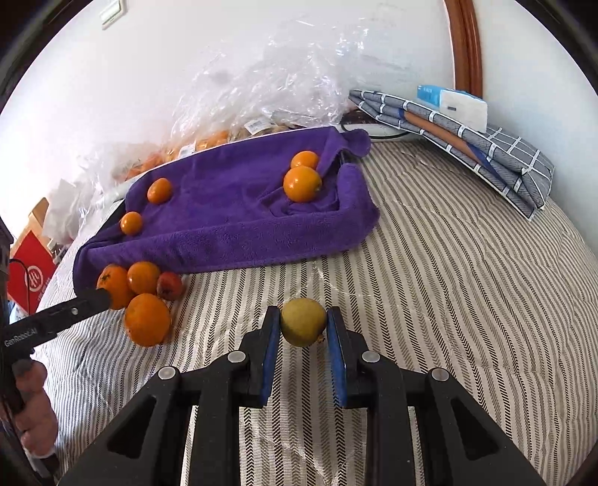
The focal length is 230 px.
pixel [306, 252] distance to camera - 161 mm
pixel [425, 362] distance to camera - 104 mm
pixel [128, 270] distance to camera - 190 mm
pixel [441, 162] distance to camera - 248 mm
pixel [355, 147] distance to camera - 258 mm
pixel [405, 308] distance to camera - 130 mm
